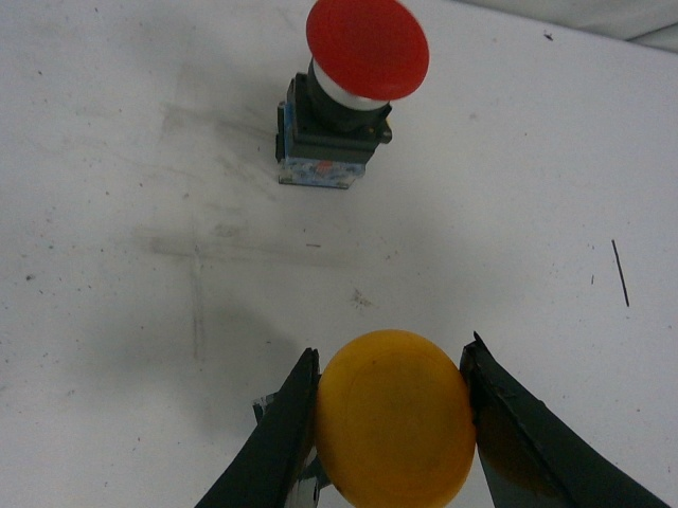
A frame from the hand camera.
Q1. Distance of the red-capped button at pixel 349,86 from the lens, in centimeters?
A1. 12.0 cm

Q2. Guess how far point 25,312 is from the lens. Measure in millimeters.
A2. 143 mm

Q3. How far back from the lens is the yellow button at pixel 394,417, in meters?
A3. 0.082 m

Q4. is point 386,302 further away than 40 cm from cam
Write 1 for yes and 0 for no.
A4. 0

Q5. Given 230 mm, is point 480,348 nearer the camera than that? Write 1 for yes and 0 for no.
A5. 1

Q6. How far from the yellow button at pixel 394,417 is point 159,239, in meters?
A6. 0.120 m

